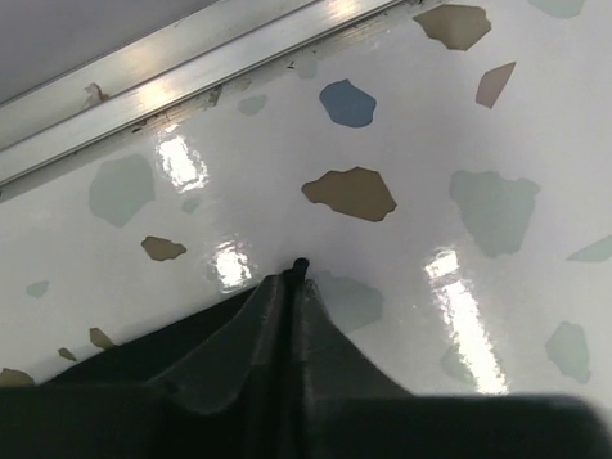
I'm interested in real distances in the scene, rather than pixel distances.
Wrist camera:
the spot at pixel (26,77) / the spot at pixel (433,274) distance: 16.4 cm
which farther the spot at pixel (26,77) or the spot at pixel (295,136): the spot at pixel (26,77)
farther from viewpoint the spot at pixel (234,403) vs the spot at pixel (388,111): the spot at pixel (388,111)
camera depth of the spot at pixel (595,8): 12.5 cm
the spot at pixel (433,274) camera depth: 14.8 cm
